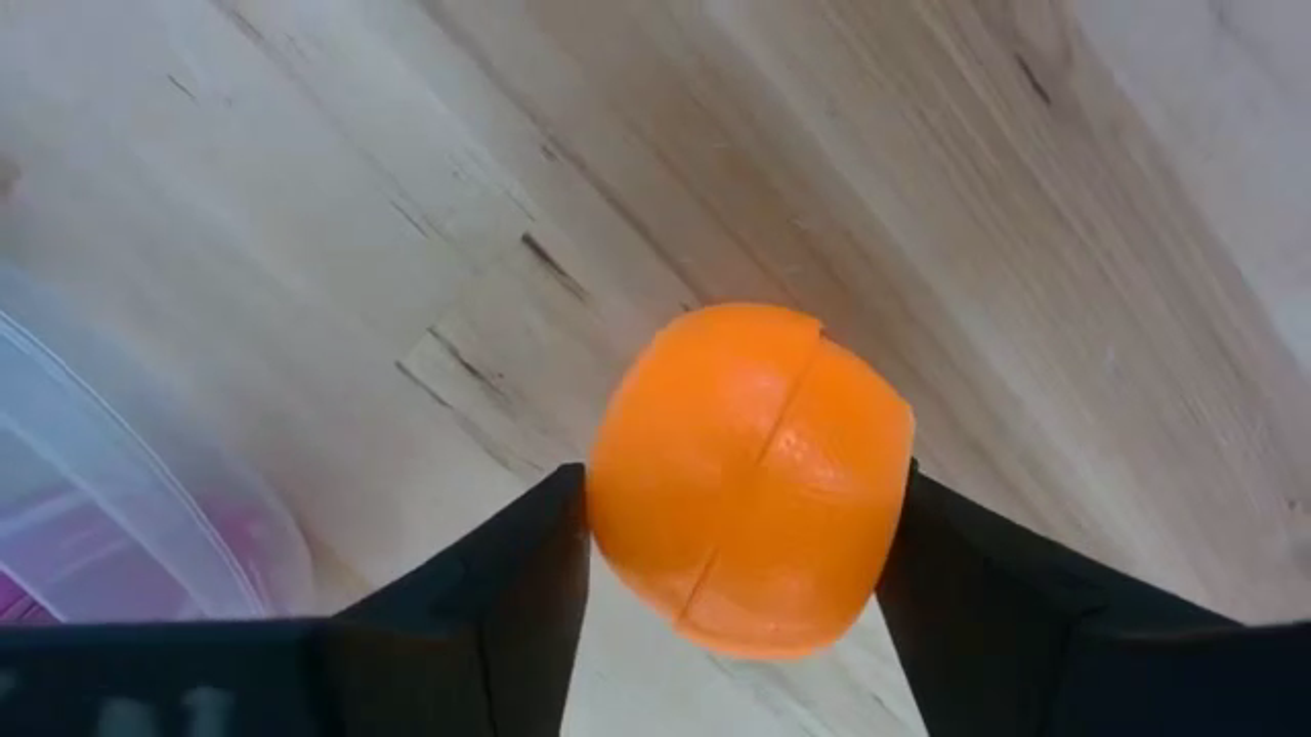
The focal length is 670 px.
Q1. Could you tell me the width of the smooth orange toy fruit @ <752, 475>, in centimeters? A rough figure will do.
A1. About 4 cm

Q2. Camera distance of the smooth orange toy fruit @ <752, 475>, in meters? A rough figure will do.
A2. About 0.09 m

